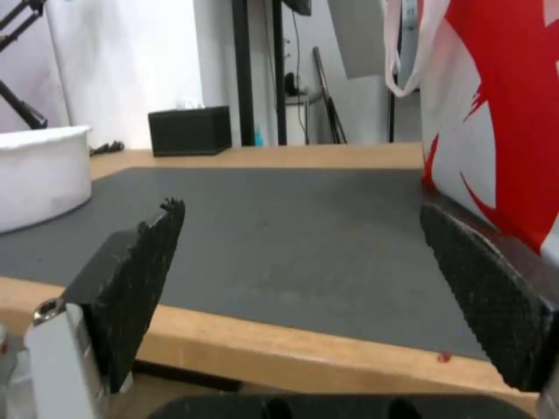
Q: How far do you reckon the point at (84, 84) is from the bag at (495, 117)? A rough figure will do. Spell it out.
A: Forty-six inches.
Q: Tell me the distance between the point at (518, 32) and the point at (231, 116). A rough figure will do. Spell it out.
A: Thirty-eight inches.
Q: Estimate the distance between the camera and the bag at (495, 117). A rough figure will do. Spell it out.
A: Ten inches.
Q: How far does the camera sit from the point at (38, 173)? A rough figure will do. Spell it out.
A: Sixteen inches.
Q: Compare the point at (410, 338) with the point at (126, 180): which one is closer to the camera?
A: The point at (410, 338).
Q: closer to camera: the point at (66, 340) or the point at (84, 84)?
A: The point at (66, 340).
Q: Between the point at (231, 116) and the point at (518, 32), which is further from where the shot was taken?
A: The point at (231, 116).
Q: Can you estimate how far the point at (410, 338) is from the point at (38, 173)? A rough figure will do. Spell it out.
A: Twenty inches.
